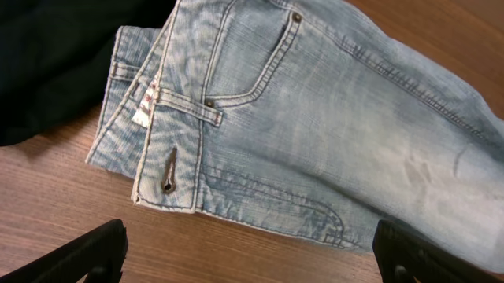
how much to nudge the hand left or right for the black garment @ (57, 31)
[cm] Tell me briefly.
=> Estimate: 13.7cm left.
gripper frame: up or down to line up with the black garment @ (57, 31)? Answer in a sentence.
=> It's up.
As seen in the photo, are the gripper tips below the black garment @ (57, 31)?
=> Yes.
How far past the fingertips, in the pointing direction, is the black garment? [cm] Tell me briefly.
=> 12.3cm or so.
